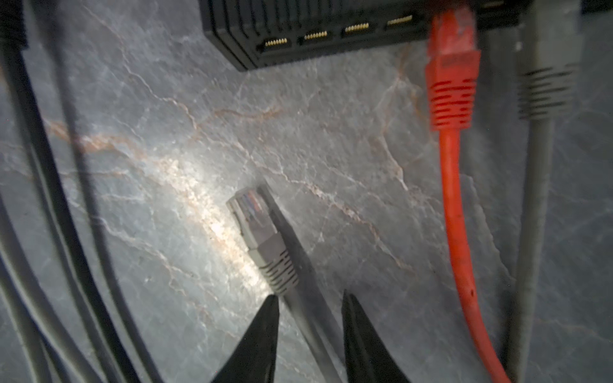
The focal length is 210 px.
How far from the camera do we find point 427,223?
0.092 meters

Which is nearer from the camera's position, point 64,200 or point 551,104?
point 551,104

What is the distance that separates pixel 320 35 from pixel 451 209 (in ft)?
0.242

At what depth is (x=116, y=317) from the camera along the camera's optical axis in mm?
113

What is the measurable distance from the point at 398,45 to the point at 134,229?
0.469 feet

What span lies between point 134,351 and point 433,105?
0.588 feet

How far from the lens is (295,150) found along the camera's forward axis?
94mm

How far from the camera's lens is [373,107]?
8.9 cm

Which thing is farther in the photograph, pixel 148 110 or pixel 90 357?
pixel 90 357

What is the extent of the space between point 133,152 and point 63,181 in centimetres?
4.2

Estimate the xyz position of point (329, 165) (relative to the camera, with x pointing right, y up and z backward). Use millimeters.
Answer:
(8, 8, -93)

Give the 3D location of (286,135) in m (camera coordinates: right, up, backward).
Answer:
(-0.010, 0.020, -0.093)

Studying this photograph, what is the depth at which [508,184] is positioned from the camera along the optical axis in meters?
0.087

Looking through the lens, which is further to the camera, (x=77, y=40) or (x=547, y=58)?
(x=77, y=40)

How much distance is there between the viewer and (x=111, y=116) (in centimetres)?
10.0

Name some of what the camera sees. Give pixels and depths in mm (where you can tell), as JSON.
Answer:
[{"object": "grey connector", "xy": [543, 89], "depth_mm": 69}, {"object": "grey plug", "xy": [259, 232], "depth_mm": 90}, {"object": "tabletop", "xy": [159, 159], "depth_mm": 100}, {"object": "grey cable", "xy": [312, 332]}, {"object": "switch", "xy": [331, 33], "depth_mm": 75}, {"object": "red plug", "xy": [451, 66], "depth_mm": 68}]

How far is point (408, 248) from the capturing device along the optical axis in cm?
9.4

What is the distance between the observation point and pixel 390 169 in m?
0.091
